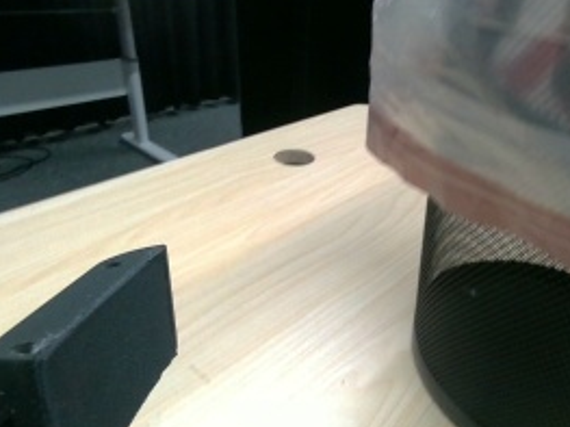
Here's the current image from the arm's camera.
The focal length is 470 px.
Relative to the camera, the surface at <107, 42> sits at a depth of 2.162 metres.
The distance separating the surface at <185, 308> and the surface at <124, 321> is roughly 0.283 metres.
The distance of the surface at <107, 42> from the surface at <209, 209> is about 1.954 metres.
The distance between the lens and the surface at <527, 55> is 0.145 metres.
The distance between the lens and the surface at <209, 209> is 0.480 metres.
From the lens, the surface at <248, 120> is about 1.852 metres away.
